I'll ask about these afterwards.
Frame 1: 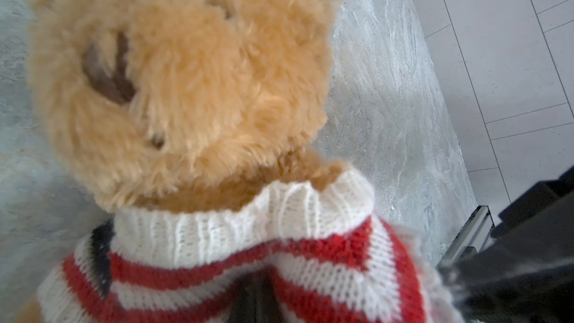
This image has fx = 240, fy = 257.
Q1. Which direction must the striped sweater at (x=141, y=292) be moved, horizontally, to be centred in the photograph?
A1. right

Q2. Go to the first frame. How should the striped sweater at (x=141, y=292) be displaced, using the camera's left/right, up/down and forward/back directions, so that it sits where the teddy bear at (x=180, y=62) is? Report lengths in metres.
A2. right: 0.017 m / up: 0.066 m / back: 0.015 m

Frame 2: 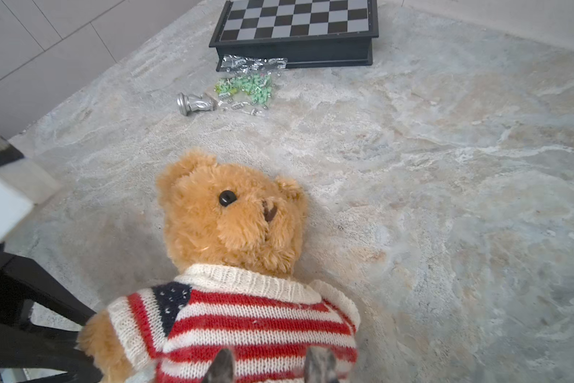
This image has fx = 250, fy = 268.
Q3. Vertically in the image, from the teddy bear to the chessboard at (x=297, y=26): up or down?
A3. up

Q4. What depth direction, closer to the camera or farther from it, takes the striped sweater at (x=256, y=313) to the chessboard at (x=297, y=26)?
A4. farther

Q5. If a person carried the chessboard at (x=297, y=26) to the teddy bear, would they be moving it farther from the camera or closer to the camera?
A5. closer

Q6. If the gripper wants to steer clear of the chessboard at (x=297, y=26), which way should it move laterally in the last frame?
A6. left

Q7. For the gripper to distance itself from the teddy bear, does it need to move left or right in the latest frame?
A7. right

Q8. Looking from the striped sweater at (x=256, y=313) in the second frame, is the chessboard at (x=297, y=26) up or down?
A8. up

